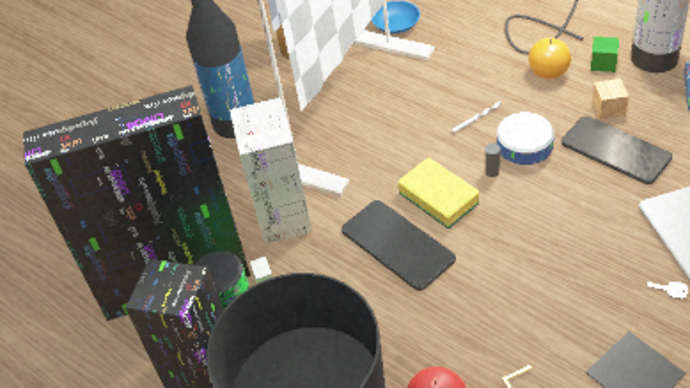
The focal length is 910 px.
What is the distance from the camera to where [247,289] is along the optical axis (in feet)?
3.633

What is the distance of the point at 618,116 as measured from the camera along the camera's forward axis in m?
1.387

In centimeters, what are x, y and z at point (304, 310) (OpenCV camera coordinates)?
(-5.2, 14.8, 116.8)

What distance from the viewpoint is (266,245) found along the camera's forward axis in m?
1.299

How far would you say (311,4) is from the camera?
124.4 cm

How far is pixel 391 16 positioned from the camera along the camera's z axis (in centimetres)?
161.1

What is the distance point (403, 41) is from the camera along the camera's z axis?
1.548m

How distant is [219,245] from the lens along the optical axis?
120.0cm

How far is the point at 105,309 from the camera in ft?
4.014

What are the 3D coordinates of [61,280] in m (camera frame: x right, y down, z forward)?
(-0.402, 0.122, 1.299)

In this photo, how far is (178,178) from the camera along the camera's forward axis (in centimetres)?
109.4
